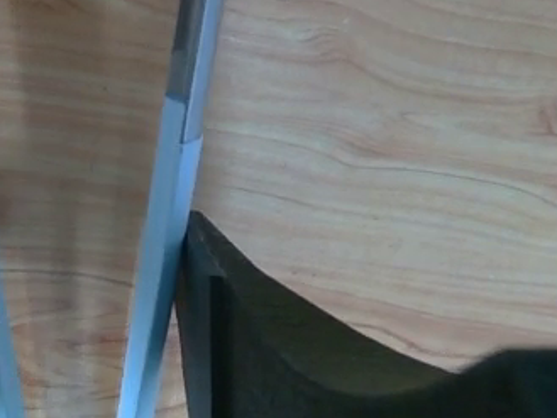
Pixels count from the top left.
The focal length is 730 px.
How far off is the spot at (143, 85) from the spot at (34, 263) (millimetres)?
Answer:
roughly 47 millimetres
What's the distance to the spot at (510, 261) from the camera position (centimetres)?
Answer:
roughly 19.0 centimetres
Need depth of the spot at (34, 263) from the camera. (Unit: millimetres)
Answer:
roughly 155 millimetres
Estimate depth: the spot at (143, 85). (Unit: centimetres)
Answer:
roughly 14.1 centimetres
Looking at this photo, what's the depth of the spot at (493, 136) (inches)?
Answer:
roughly 6.7 inches
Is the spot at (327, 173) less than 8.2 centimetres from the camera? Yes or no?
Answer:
no
